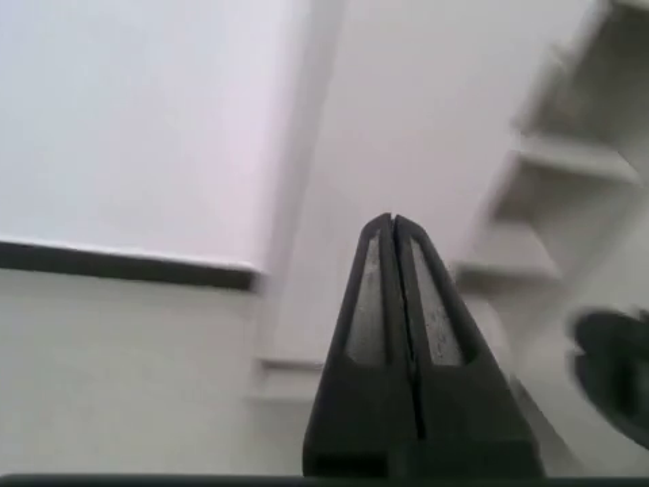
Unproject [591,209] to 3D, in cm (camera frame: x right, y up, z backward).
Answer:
(36.1, 4.7, -56.3)

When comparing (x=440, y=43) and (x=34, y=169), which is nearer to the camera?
(x=440, y=43)

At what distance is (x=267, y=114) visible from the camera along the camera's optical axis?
59.1 cm

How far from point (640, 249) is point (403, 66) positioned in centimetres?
37.3

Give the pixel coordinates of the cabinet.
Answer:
(561,176)

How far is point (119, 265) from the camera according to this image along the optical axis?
2.393 ft

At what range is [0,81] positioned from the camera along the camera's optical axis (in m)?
0.551

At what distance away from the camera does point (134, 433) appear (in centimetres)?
66.9

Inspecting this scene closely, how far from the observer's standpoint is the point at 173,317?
79.5 centimetres

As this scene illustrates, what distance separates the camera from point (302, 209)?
413 mm

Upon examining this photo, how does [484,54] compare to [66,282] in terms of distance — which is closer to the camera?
[484,54]

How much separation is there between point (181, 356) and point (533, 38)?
69.5 centimetres

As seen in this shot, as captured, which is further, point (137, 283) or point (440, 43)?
point (137, 283)

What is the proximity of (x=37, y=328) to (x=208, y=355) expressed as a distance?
0.948ft

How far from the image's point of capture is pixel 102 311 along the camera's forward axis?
2.585ft

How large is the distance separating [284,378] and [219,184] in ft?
0.952

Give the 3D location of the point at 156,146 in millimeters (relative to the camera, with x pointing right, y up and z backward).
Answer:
(-228, 131, -610)

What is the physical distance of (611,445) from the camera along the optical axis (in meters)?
0.551
